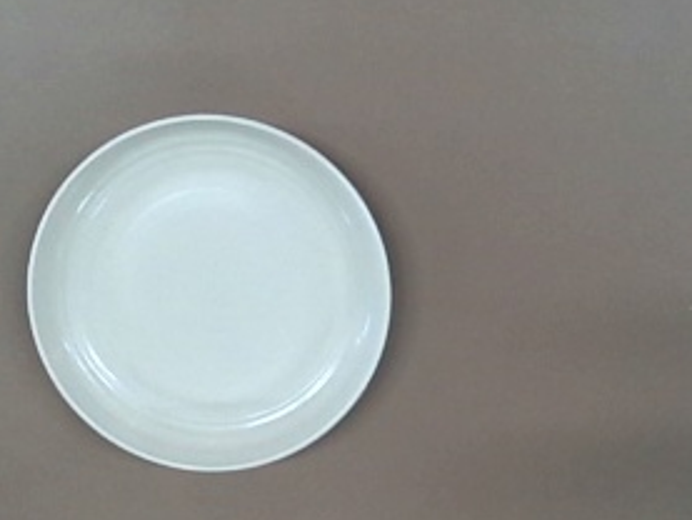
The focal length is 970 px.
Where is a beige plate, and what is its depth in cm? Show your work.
Position in the image: (211, 293)
Endpoints: (26, 293), (390, 293)
Size in the image = 390 - 26 = 364 px
Real size ≈ 20.2 cm
Depth = focal length × real size / size in the image = 970 × 20.2 / 364 = 53.8 cm
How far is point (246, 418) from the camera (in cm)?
56.3
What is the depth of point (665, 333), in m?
0.56
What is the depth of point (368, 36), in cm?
52.6
